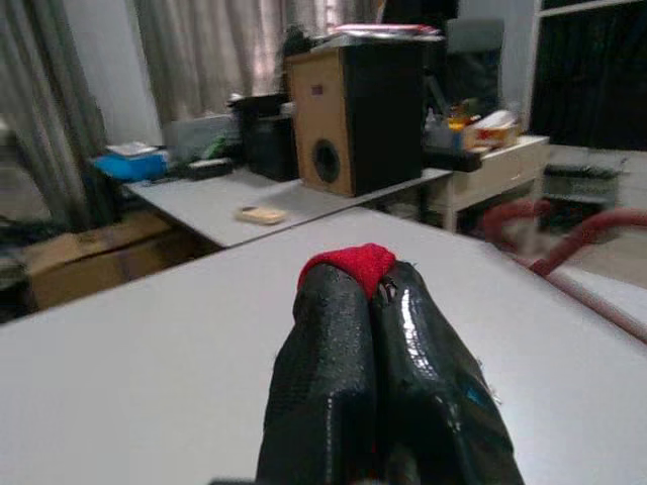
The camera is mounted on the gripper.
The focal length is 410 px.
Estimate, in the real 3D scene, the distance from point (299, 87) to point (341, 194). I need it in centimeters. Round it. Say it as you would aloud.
Twenty-nine centimetres.
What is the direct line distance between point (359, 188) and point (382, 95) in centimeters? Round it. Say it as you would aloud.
Twenty-two centimetres.
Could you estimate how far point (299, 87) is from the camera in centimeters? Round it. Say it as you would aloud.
One hundred two centimetres.
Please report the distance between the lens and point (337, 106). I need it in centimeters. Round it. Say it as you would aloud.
Ninety-two centimetres.
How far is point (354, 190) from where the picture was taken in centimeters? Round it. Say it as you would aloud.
Ninety-eight centimetres.
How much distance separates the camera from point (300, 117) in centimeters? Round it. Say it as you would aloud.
One hundred five centimetres.
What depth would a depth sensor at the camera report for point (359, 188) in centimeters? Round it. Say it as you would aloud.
Ninety-eight centimetres.
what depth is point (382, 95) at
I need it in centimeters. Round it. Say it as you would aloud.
Ninety-four centimetres.
